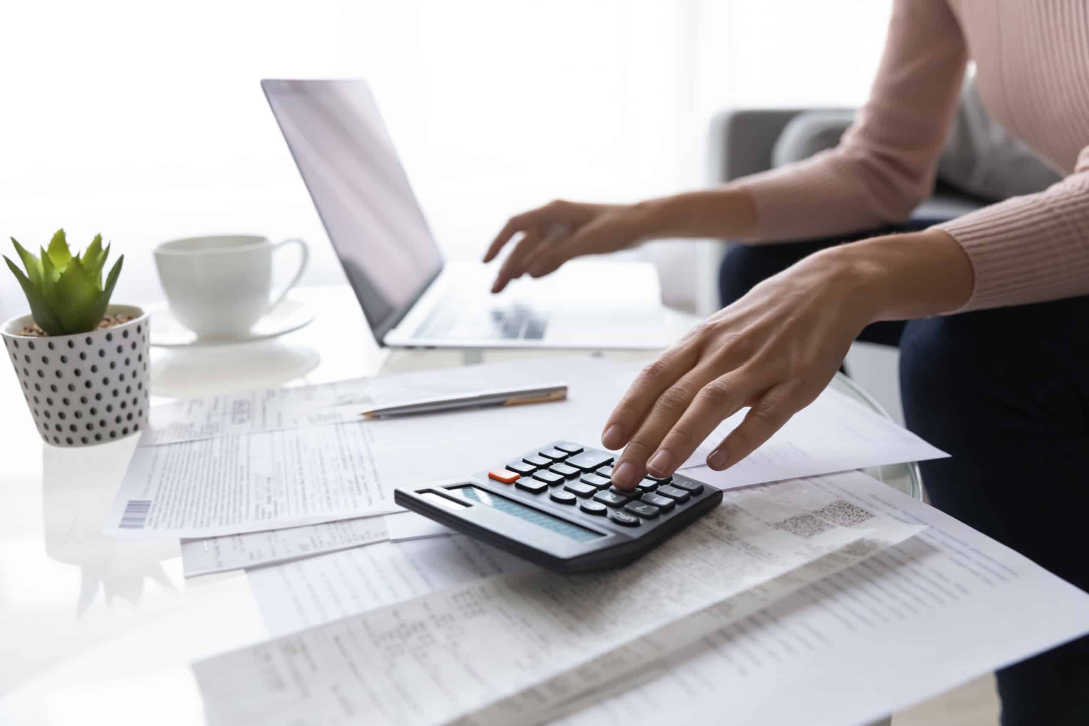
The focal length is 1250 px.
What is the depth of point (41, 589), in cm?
64.0
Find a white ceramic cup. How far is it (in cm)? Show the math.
Location: (221, 281)
Endpoints: (162, 287), (302, 272)
Span in pixels = sqrt((302 - 162)^2 + (287 - 272)^2) = 141 px
Physical span: about 10.9 cm
Distance from the camera = focal length * physical span / span in pixels = 1250 * 10.9 / 141 = 96.6 cm
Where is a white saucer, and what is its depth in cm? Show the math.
Location: (258, 332)
Endpoints: (152, 334), (313, 317)
Span in pixels = sqrt((313 - 152)^2 + (334 - 317)^2) = 162 px
Physical span: about 13.4 cm
Distance from the camera = focal length * physical span / span in pixels = 1250 * 13.4 / 162 = 103.4 cm
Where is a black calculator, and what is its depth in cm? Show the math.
Location: (563, 506)
Endpoints: (393, 499), (714, 506)
Span in pixels = sqrt((714 - 393)^2 + (506 - 499)^2) = 321 px
Physical span: about 16.1 cm
Distance from the camera = focal length * physical span / span in pixels = 1250 * 16.1 / 321 = 62.7 cm
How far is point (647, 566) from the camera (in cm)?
60.2
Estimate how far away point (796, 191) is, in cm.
116.5
